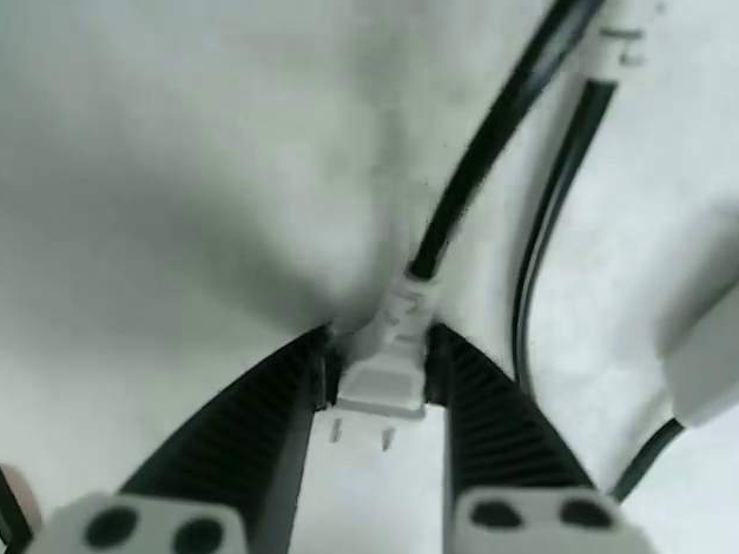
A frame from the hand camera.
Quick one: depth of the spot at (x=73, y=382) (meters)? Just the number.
0.144
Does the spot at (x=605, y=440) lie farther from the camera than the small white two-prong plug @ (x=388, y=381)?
Yep.
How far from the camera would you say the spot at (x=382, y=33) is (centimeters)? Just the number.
8.4
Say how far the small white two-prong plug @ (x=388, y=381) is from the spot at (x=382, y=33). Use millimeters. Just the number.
73
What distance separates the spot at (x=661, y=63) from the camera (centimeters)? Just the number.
8.7
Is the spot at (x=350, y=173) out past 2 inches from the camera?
Yep.
